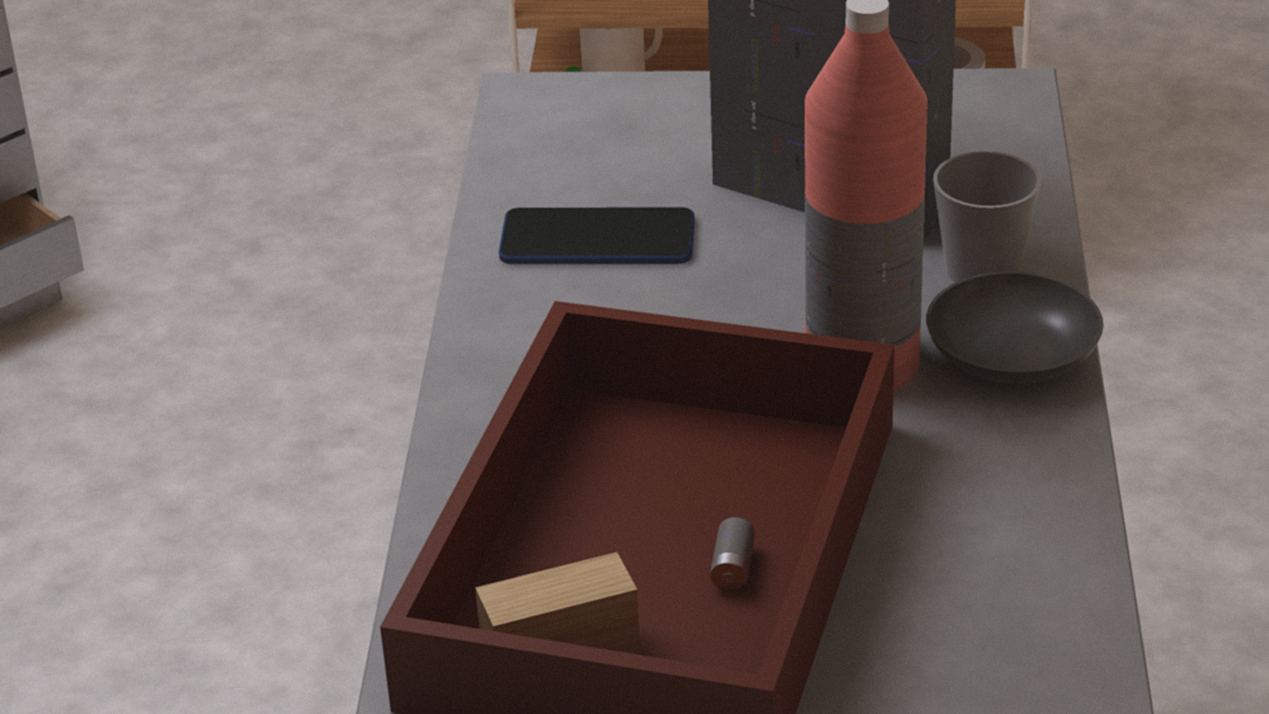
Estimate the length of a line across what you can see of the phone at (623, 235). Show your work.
Actual size ≈ 15.9 cm
Edge pixels: (501, 236), (692, 235)
Apparent size = √((692 - 501)² + (236 - 235)²) = 191 px
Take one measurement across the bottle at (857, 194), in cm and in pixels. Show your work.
Actual size ≈ 8.6 cm
Edge pixels: (805, 194), (924, 194)
Apparent size = 924 - 805 = 119 px
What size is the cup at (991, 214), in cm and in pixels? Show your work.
Actual size ≈ 10.1 cm
Edge pixels: (982, 151), (999, 270)
Apparent size = √((999 - 982)² + (270 - 151)²) = 120 px
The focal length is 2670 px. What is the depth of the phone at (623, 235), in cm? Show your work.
Distance = focal length × actual size / apparent size = 2670 × 15.9 / 191 = 222.3 cm
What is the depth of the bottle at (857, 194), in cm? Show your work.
Distance = focal length × actual size / apparent size = 2670 × 8.6 / 119 = 193.0 cm
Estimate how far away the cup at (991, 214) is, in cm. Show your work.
Distance = focal length × actual size / apparent size = 2670 × 10.1 / 120 = 224.7 cm
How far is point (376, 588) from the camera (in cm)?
317.9
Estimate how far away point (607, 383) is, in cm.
203.0
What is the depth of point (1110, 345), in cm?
352.2
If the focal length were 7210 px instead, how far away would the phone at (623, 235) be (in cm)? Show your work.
Distance = focal length × actual size / apparent size = 7210 × 15.9 / 191 = 600.2 cm
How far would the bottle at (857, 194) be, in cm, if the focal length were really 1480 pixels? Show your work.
Distance = focal length × actual size / apparent size = 1480 × 8.6 / 119 = 107.0 cm
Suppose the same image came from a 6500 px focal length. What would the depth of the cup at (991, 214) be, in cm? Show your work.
Distance = focal length × actual size / apparent size = 6500 × 10.1 / 120 = 547.1 cm
